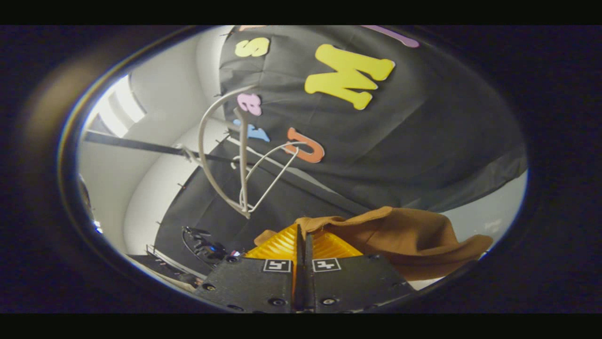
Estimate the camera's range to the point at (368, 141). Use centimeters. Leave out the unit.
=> 64.6
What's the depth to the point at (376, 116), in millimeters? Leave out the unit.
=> 509
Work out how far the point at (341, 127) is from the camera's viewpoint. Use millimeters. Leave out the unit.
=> 642
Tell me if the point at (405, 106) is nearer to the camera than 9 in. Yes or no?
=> no
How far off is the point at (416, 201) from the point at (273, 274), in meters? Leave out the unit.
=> 1.162
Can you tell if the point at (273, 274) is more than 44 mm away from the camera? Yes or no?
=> yes
